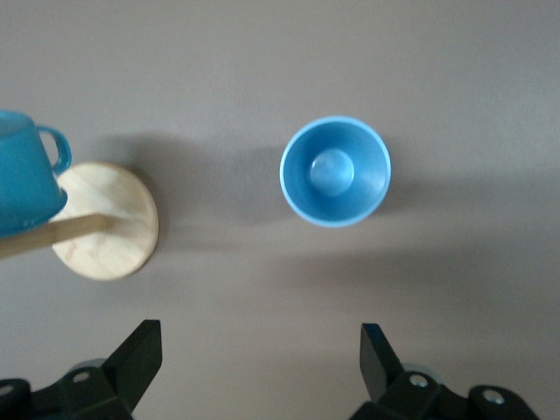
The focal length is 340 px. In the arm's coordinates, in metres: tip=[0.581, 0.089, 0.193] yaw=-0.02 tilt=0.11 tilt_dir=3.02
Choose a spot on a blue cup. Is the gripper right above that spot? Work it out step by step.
Blue cup: pixel (335, 165)
Going straight down, the gripper lands at: (294, 257)
Gap right in the image: about 0.043 m
Gap up in the image: about 0.095 m
Image right, in the arm's axes = (cos(yaw), sin(yaw)) = (cos(-0.02), sin(-0.02)) = (1.000, -0.020)
Image up, in the arm's axes = (-sin(yaw), cos(yaw)) = (0.020, 1.000)
Move = gap right * image right + gap up * image up = 0.043 * (1.000, -0.020) + 0.095 * (0.020, 1.000) = (0.045, 0.094) m
New position = tip + move = (0.581, 0.089) + (0.045, 0.094) = (0.626, 0.183) m
Length of the move = sqrt(0.045^2 + 0.094^2) = 0.104 m
Lined up (within 0.02 m)? 0.104 >= 0.02, so no
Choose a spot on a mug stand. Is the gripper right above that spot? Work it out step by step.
Mug stand: pixel (101, 235)
Going straight down, the gripper lands at: (294, 257)
Gap right in the image: about -0.210 m
Gap up in the image: about 0.025 m
Image right, in the arm's axes = (cos(yaw), sin(yaw)) = (cos(-0.02), sin(-0.02)) = (1.000, -0.020)
Image up, in the arm's axes = (-sin(yaw), cos(yaw)) = (0.020, 1.000)
Move = gap right * image right + gap up * image up = -0.210 * (1.000, -0.020) + 0.025 * (0.020, 1.000) = (-0.209, 0.029) m
New position = tip + move = (0.581, 0.089) + (-0.209, 0.029) = (0.372, 0.118) m
Length of the move = sqrt((-0.209)^2 + 0.029^2) = 0.211 m
Lined up (within 0.02 m)? 0.211 >= 0.02, so no
